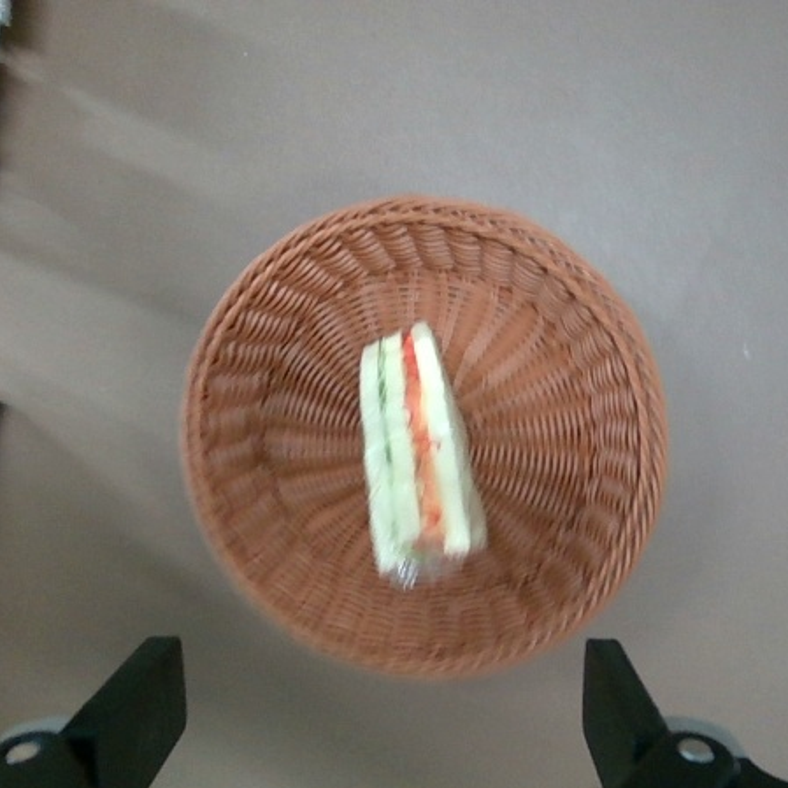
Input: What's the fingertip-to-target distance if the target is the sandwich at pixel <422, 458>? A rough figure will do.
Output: roughly 20 centimeters
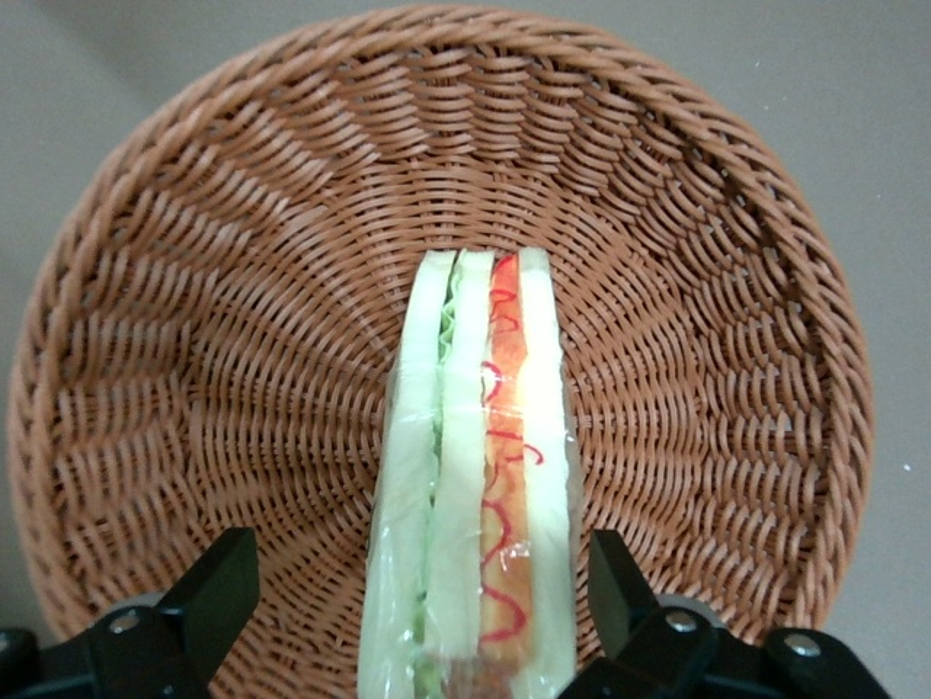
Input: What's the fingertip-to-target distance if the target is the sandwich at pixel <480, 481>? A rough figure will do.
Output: roughly 3 centimeters
